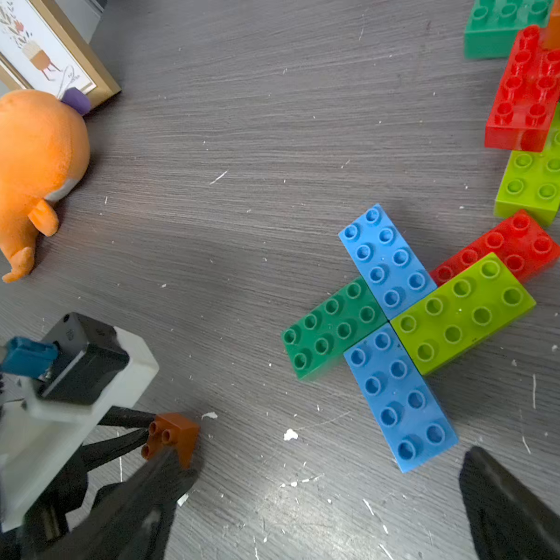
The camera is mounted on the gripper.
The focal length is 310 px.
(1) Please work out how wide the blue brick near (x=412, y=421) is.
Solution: Approx. 0.031 m
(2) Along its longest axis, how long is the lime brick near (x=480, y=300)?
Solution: Approx. 0.063 m
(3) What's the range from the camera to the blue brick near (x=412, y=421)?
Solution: Approx. 0.156 m
